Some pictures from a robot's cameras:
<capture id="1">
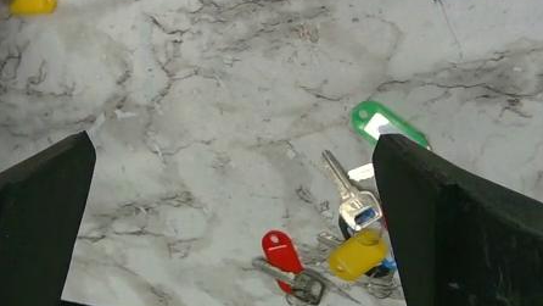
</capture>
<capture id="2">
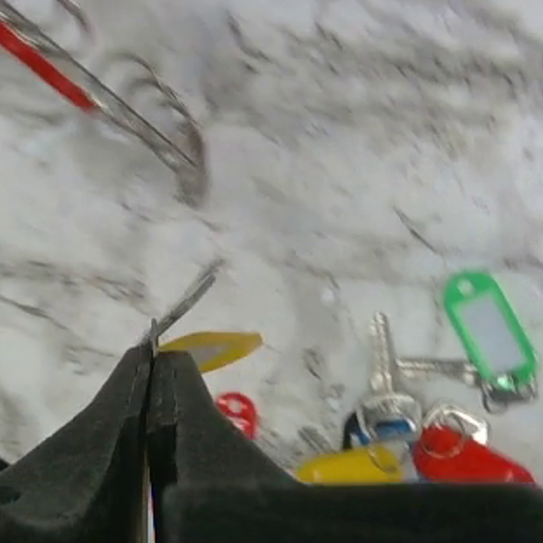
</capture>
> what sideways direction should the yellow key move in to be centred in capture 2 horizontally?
left
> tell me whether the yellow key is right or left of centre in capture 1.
right
